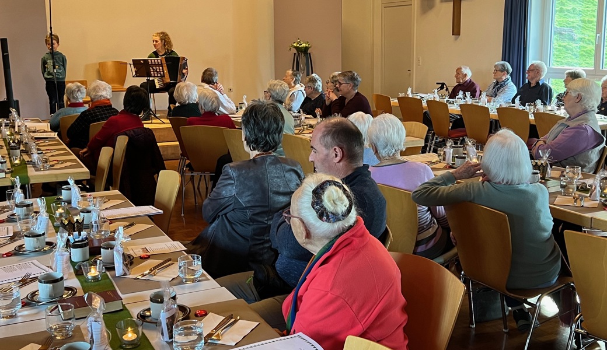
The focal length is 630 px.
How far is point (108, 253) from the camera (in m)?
2.475
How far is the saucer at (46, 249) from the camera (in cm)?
269.9
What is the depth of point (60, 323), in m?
1.852
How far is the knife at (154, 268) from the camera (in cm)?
240.0
